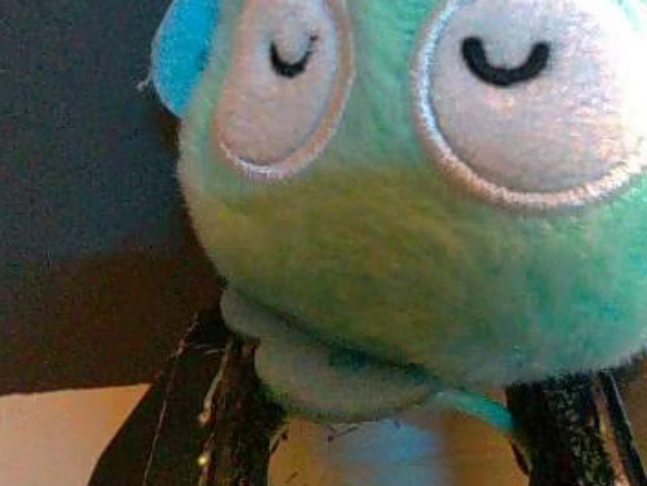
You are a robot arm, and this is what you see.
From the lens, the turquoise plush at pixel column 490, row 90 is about 65 mm away.
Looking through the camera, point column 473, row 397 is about 87 mm away.
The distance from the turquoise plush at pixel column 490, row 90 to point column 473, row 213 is 11 mm.
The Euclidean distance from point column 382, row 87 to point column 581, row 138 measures 18 mm.
